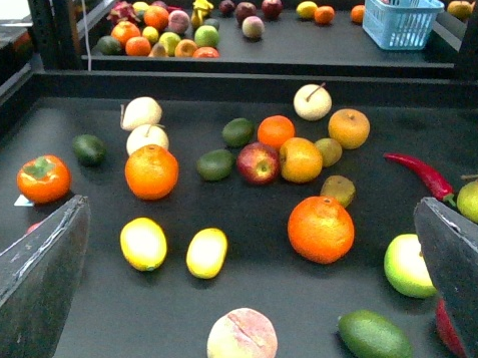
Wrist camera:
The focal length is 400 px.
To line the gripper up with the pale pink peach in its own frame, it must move 38.2 centimetres down.
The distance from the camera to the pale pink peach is 46.8 centimetres.
